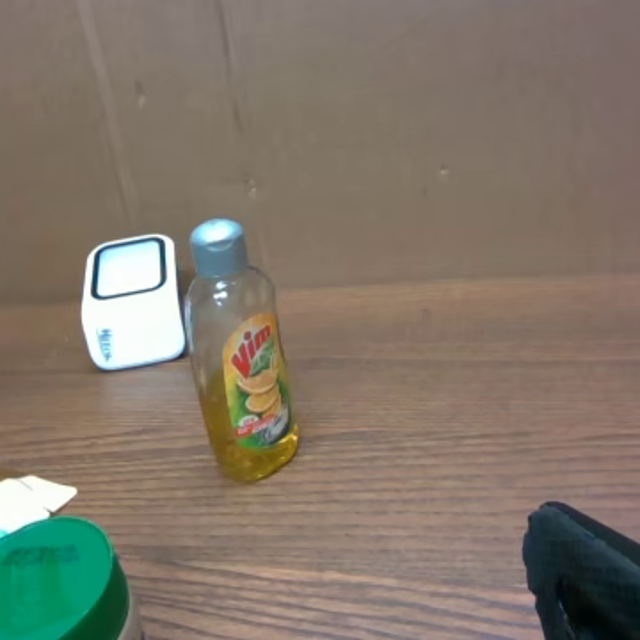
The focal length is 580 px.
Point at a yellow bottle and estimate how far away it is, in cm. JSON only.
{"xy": [230, 301], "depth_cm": 33.0}
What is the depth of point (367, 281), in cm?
61.7
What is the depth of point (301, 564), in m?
0.308
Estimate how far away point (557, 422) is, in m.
0.375
